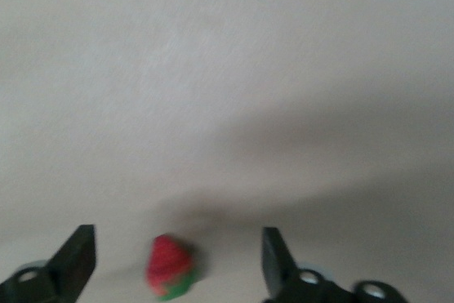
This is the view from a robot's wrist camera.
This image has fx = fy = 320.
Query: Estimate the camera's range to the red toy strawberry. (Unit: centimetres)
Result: The distance from the camera to the red toy strawberry is 20.7cm.
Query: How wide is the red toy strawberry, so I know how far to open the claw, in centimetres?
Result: To grasp the red toy strawberry, the gripper must open about 3.2cm.
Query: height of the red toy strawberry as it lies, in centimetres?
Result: In this pose, the height of the red toy strawberry is 2.1cm.
